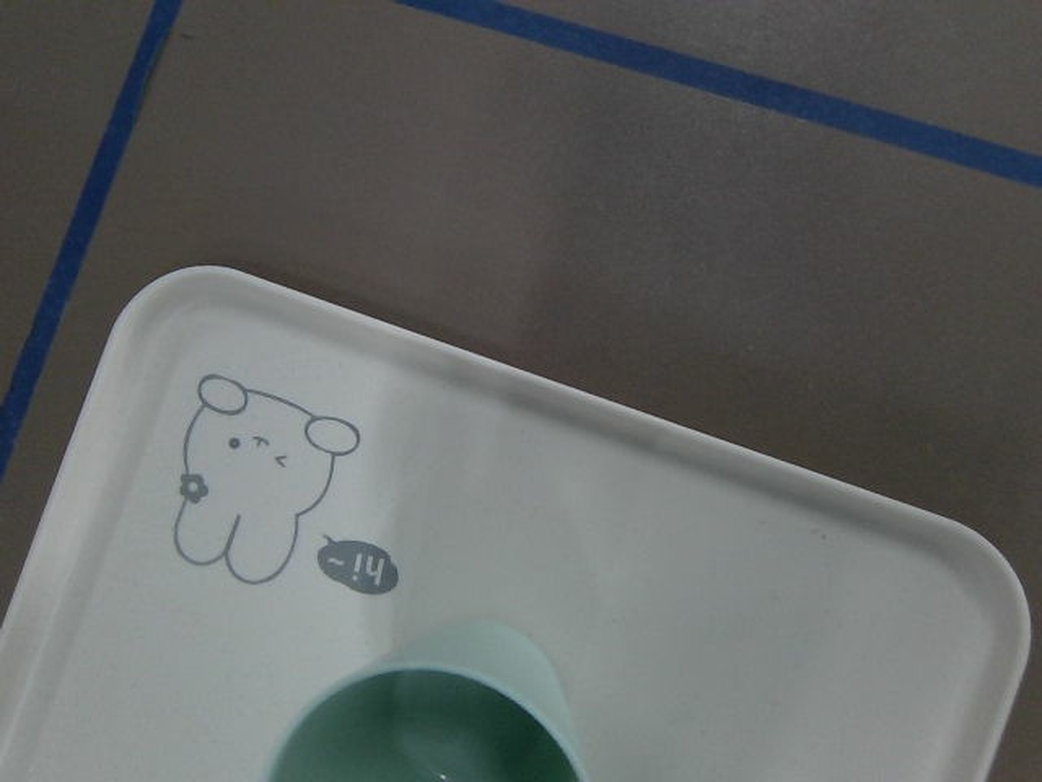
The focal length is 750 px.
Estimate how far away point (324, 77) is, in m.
0.268
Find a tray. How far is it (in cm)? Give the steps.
Position in the image: (733, 540)
Edge pixels: (39, 524), (956, 524)
Size in the image = 956 - 39 = 917 px
Actual size: about 30.2 cm
Depth = focal length * actual size / size in the image = 750 * 30.2 / 917 = 24.7 cm
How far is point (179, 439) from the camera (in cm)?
25.9
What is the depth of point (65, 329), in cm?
26.9
